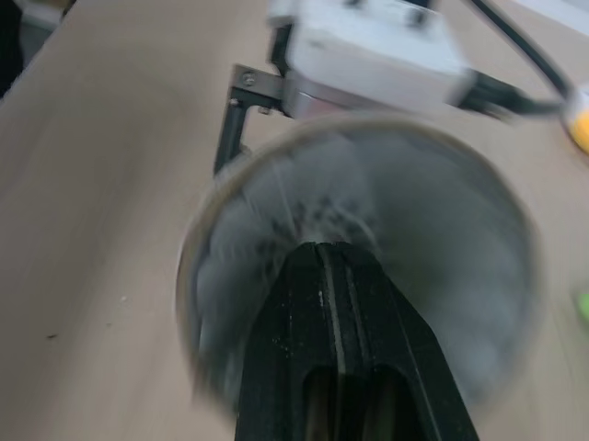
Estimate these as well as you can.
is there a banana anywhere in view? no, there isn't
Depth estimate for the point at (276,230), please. 9.5cm.
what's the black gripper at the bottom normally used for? it's used for grabbing and holding things.
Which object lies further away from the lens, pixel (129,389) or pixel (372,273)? Pixel (129,389).
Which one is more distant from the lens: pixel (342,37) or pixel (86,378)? Pixel (86,378).
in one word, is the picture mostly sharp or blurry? blurry
